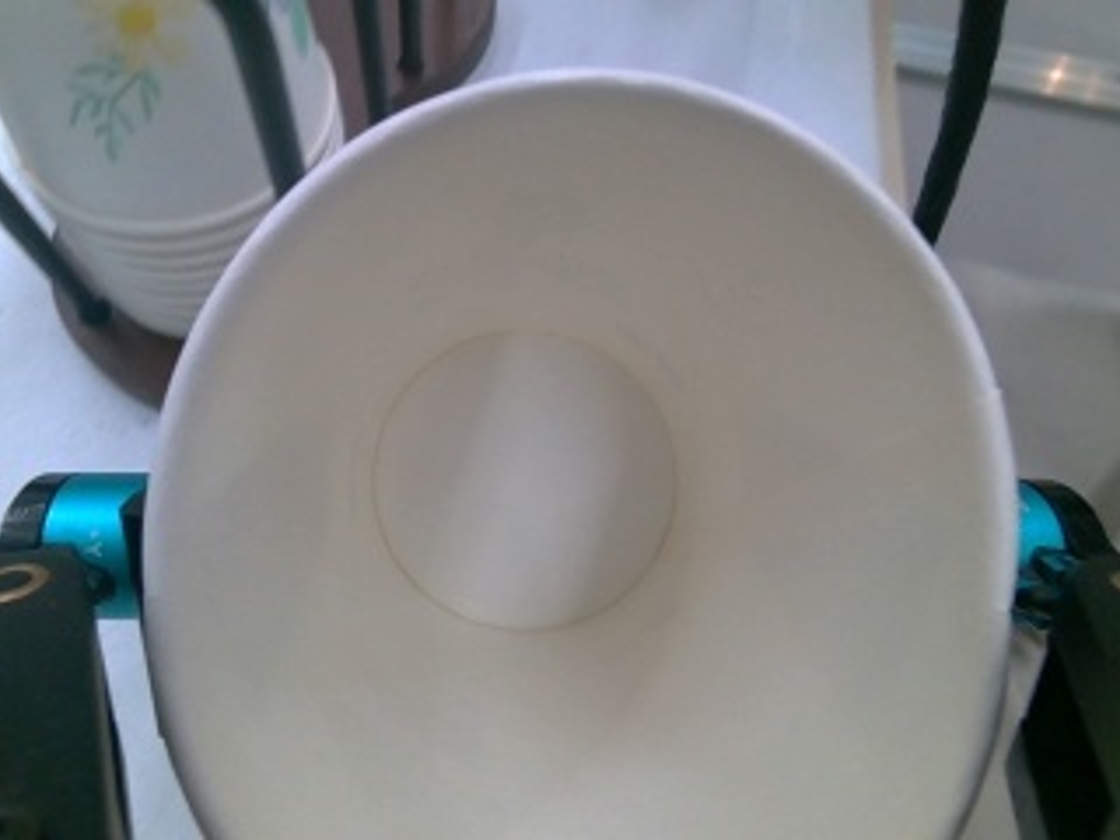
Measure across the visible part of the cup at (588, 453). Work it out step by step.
Physical size ≈ 8.0 cm
Opposite edges: (158, 457), (1005, 451)
Size in pixels = √((1005 − 158)² + (457 − 451)²) = 847 px
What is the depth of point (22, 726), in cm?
5.1
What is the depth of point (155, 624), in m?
0.07
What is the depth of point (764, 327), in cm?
8.8
